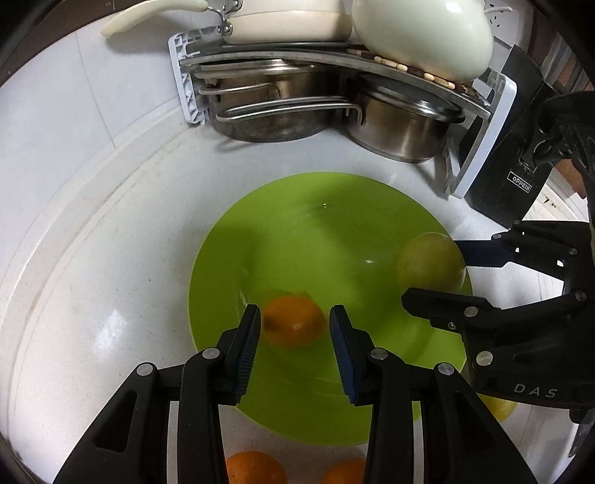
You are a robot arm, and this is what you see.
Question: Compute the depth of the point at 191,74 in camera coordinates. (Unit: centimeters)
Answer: 22.1 centimeters

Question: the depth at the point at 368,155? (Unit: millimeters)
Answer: 264 millimeters

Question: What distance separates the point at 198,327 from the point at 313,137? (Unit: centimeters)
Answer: 26.9 centimeters

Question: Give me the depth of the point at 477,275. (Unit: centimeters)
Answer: 17.3 centimeters

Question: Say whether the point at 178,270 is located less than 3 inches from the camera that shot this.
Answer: No

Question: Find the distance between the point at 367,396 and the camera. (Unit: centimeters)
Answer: 6.3 centimeters

